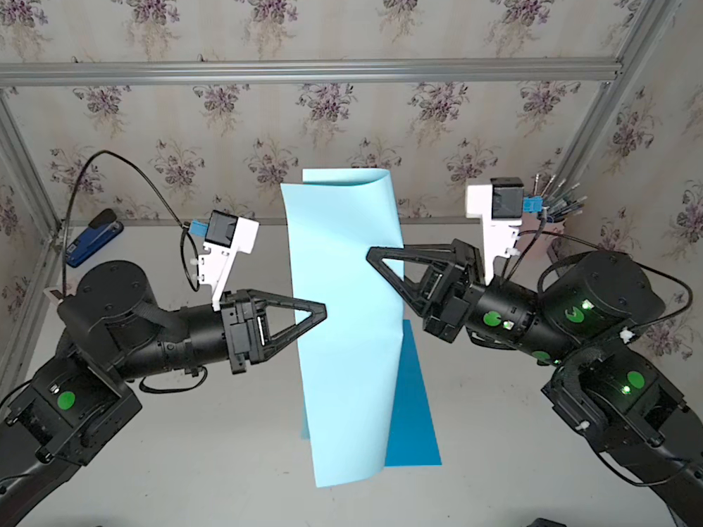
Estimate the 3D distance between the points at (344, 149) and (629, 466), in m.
0.830
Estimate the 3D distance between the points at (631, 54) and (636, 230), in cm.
32.5
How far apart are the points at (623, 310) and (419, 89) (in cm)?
76.1
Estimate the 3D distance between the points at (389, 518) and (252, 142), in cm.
77.2
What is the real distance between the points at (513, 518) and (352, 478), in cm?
49.0
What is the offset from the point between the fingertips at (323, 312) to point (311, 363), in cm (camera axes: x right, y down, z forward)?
-1.2, 5.0, -0.2
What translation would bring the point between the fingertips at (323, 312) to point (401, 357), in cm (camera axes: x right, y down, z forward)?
7.9, 4.6, 1.1
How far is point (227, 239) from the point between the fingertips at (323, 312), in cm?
12.0
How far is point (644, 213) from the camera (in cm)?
99.0
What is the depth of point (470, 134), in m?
1.112
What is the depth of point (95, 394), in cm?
43.4
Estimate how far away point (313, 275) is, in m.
0.501
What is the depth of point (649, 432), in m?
0.419
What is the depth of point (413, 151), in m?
1.138
